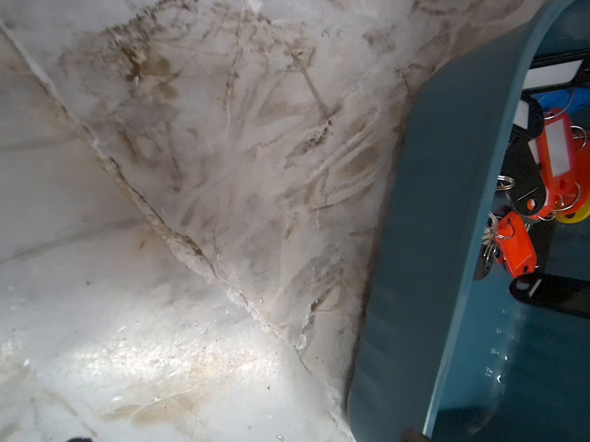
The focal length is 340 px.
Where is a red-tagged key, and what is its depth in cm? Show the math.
Pixel: (514, 243)
Edge pixels: (506, 216), (524, 273)
Apparent size = √((524 − 506)² + (273 − 216)²) = 60 px
True size ≈ 3.9 cm
Distance from the camera = focal length × true size / apparent size = 340 × 3.9 / 60 = 22.1 cm
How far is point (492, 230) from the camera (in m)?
0.208
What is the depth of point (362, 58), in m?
0.167
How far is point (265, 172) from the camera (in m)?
0.161
